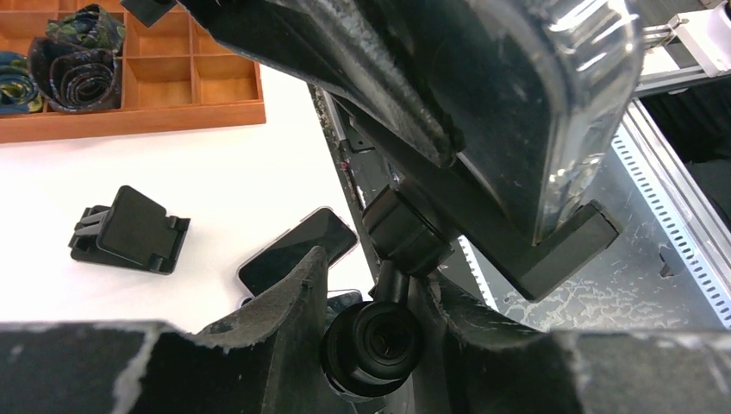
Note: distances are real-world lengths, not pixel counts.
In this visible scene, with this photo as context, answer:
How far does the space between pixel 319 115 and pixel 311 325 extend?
0.51m

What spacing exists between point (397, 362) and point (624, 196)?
2.167 feet

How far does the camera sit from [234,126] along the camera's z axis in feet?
1.76

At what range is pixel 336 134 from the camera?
22.29 inches

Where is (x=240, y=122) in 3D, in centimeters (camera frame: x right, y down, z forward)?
(-18.7, -12.3, 53.2)

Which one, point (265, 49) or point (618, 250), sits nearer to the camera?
point (265, 49)

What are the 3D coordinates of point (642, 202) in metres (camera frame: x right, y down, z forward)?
(0.452, -0.010, 0.616)

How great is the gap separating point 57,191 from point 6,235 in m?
0.07

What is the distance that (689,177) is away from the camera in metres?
0.66

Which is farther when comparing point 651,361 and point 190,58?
point 190,58

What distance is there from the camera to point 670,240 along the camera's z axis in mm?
595

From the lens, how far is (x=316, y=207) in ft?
1.68

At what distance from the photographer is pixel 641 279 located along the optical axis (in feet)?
1.83

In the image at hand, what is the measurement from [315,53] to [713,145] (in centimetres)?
102.5

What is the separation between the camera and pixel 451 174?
109mm

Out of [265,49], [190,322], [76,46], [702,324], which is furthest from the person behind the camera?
[702,324]

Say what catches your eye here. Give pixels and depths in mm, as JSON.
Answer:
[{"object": "phone", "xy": [535, 103], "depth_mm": 63}]

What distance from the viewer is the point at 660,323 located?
0.54 m
